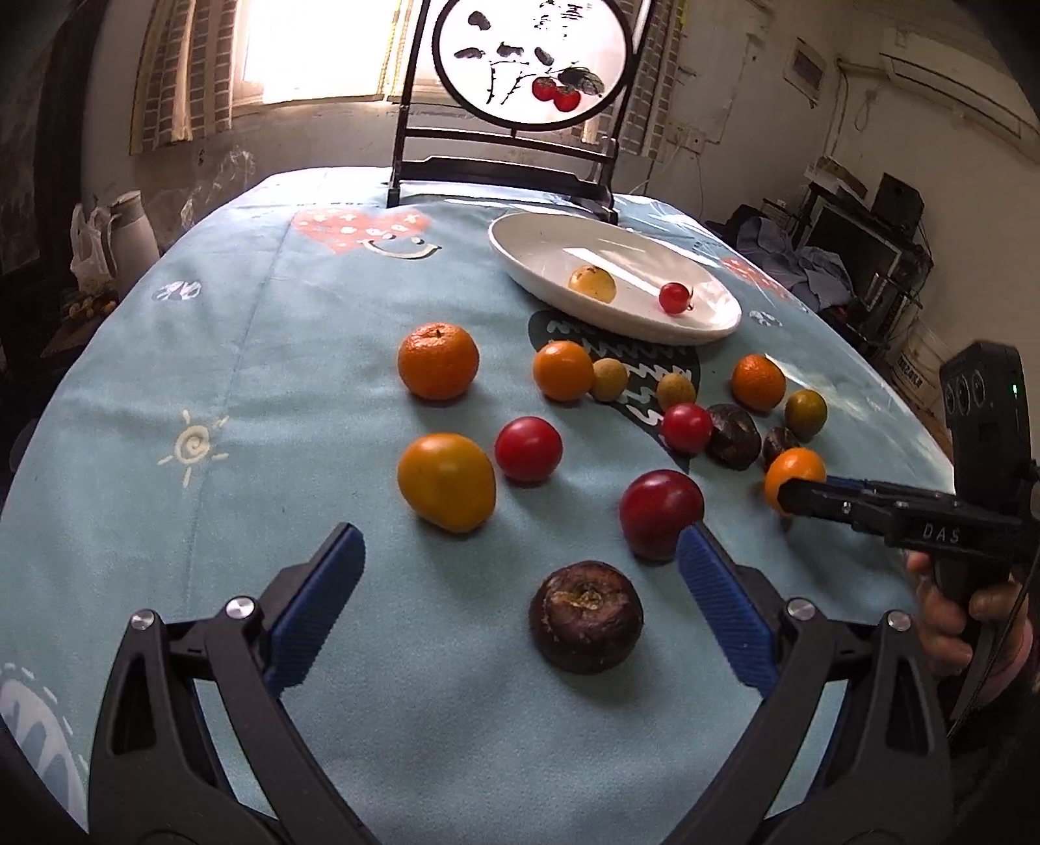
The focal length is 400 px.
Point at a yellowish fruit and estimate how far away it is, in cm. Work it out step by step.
Pixel: (592, 285)
Edge pixels: (572, 273), (617, 291)
Apparent span = sqrt((617 - 572)**2 + (291 - 273)**2) = 48 px
Actual span ~ 3.8 cm
Depth = focal length * actual span / apparent span = 400 * 3.8 / 48 = 31.7 cm
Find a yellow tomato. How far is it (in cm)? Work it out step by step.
Pixel: (446, 481)
Edge pixels: (410, 443), (487, 520)
Apparent span = sqrt((487 - 410)**2 + (520 - 443)**2) = 109 px
Actual span ~ 4.2 cm
Depth = focal length * actual span / apparent span = 400 * 4.2 / 109 = 15.4 cm
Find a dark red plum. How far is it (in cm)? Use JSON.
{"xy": [660, 514], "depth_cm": 15.1}
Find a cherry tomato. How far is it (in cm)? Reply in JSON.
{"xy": [675, 298], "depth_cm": 33.8}
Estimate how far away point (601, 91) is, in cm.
45.8
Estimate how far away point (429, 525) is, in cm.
15.9
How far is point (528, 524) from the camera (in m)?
0.169
